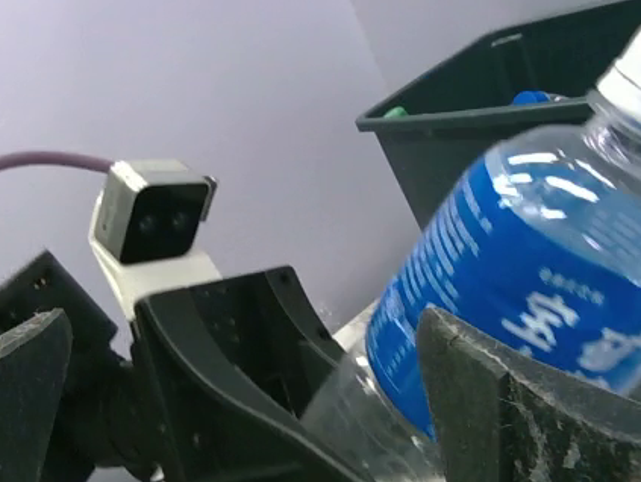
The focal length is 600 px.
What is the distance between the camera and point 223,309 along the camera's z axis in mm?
263

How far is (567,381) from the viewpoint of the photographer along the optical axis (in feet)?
0.323

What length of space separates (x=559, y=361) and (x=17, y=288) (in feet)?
0.785

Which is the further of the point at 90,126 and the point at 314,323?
the point at 90,126

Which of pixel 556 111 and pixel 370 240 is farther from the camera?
pixel 370 240

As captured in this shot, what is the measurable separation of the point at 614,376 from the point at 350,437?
0.274ft

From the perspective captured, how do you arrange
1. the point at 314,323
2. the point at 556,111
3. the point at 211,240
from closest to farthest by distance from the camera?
the point at 314,323
the point at 556,111
the point at 211,240

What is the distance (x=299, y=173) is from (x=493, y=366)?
2.754 ft

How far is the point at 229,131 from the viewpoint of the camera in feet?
2.816

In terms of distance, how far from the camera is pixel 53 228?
2.421 ft

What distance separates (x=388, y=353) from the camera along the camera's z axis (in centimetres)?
16.6

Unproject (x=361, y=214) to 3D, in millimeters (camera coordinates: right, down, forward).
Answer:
(67, -44, 1009)

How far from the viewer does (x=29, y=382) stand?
0.393 feet

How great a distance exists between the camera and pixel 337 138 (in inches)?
37.95

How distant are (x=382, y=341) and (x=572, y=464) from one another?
3.68 inches

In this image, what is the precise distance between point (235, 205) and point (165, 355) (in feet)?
2.177

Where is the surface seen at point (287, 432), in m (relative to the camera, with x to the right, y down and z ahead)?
(-0.012, 0.066, 0.205)

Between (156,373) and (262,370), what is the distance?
6.0 cm

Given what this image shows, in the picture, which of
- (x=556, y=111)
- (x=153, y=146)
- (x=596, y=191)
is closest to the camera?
(x=596, y=191)

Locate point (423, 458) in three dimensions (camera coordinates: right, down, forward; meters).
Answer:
(0.029, 0.063, 0.173)

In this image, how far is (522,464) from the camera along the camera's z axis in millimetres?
91

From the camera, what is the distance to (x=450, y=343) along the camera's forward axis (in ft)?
0.412
